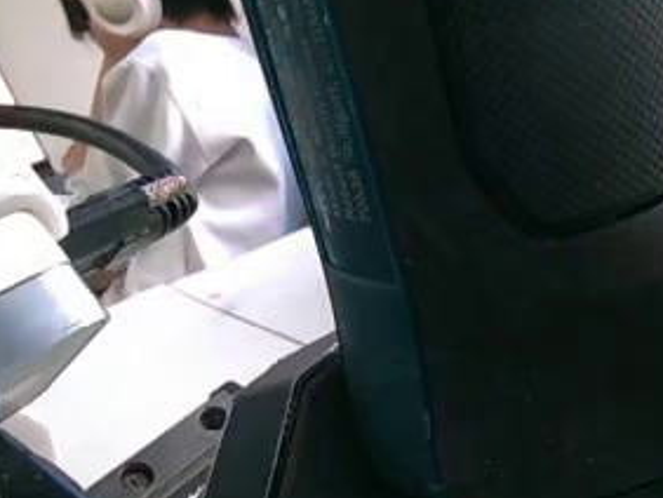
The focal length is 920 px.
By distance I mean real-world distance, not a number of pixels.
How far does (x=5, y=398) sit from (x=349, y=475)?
2.90 inches

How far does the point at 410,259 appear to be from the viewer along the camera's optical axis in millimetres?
67

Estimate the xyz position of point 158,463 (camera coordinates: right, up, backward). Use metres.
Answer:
(-0.030, -0.038, -0.165)

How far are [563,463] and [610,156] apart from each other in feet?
0.081

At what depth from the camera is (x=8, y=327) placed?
0.124 meters

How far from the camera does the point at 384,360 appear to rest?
7.3 centimetres

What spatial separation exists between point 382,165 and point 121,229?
4.04 inches

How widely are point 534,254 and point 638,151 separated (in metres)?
0.011

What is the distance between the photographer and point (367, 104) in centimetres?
6.4

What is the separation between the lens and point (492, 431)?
0.070m

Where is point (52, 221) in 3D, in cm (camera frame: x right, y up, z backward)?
(-3.9, 0.4, -13.9)

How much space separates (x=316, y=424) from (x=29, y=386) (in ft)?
0.242

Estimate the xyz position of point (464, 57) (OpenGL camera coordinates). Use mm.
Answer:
(9, 13, -61)

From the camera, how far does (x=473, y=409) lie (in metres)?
0.070

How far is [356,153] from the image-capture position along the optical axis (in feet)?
0.219

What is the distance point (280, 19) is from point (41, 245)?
7.4 centimetres

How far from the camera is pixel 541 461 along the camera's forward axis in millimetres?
71

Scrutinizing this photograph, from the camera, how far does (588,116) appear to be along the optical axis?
0.063m
